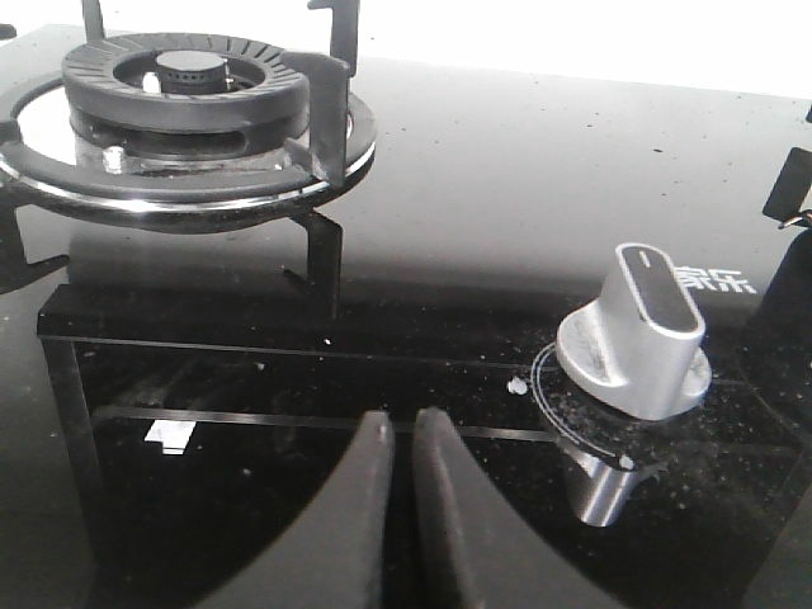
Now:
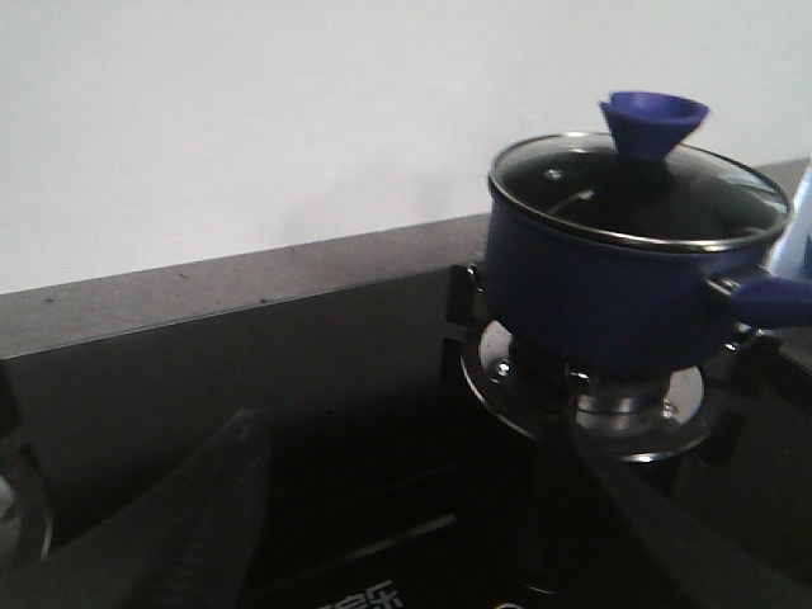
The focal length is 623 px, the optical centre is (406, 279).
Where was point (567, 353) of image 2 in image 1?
out of view
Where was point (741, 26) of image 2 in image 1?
out of view
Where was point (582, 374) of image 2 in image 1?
out of view
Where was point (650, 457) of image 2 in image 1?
out of view
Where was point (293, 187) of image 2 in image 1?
out of view
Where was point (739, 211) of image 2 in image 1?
out of view
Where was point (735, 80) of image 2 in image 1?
out of view
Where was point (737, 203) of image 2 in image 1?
out of view
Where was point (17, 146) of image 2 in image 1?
out of view
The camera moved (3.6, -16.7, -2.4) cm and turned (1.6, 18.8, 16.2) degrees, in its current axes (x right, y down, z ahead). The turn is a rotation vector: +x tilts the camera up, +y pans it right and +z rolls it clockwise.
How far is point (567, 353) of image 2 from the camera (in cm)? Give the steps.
In image 1: out of view, so can't triangulate
Depth by eye ≈ 35.8 cm
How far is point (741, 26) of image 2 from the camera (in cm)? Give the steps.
In image 1: out of view, so can't triangulate
Depth by eye ≈ 70.5 cm
